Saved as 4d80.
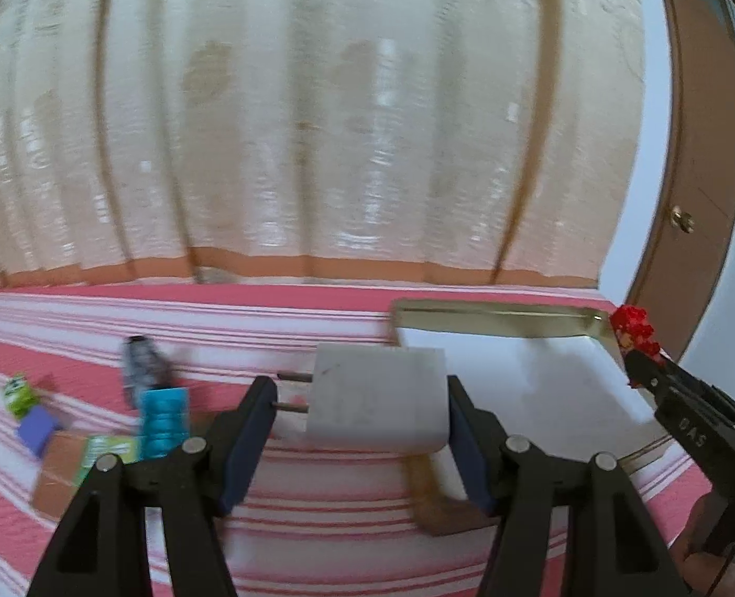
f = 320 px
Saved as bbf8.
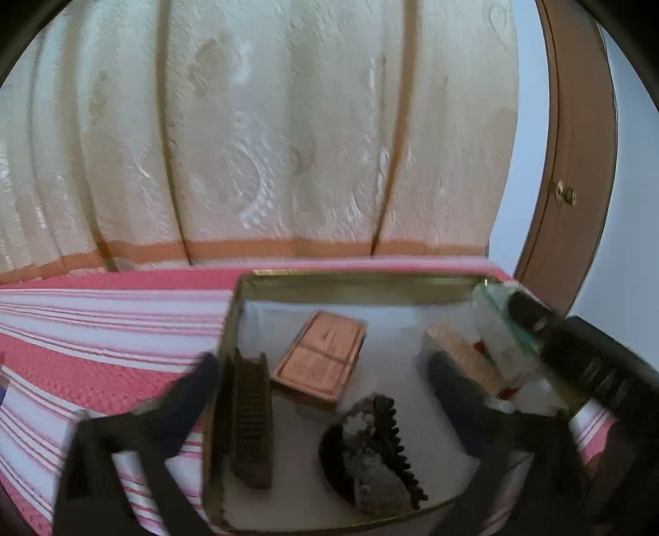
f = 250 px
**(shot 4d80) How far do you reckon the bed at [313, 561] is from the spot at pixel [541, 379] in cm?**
26.4 cm

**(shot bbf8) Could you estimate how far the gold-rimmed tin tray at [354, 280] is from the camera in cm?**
24.6 cm

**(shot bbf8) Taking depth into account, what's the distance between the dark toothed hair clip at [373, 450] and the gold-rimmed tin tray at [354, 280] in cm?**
16.8 cm

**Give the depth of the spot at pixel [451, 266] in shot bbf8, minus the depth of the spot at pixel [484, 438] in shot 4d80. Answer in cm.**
30.6 cm

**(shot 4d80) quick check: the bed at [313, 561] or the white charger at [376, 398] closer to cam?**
the white charger

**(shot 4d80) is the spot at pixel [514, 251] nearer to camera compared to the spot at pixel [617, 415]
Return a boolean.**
false

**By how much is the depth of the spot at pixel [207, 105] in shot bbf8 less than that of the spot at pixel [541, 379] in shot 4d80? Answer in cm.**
7.0 cm

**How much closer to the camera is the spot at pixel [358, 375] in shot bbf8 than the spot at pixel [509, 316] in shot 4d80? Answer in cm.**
14.7 cm

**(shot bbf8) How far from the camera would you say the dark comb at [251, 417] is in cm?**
13.3 cm

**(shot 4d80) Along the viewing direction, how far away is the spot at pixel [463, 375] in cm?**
28.0 cm

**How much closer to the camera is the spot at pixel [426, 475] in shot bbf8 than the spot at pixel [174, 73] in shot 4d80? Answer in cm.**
14.5 cm

